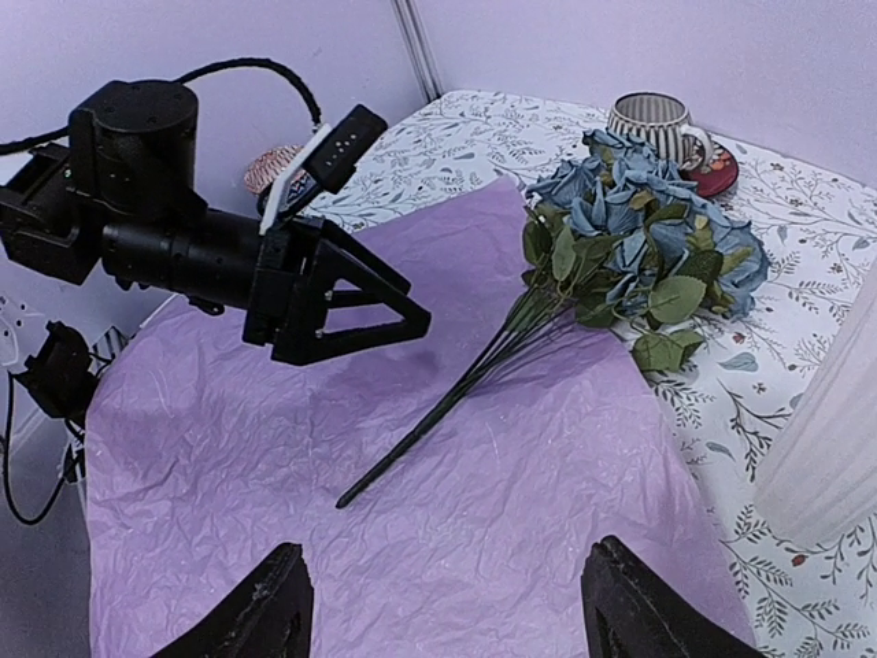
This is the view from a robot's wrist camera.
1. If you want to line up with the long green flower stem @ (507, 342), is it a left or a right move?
Right, judging by the image.
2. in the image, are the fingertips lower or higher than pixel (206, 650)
The fingertips are higher in the image.
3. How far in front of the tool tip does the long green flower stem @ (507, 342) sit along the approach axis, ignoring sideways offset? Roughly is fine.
28cm.
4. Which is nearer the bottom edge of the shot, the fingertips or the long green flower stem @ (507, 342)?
The fingertips are closer to the bottom edge than the long green flower stem @ (507, 342).
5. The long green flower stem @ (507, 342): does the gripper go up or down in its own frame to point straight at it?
The gripper should go down.
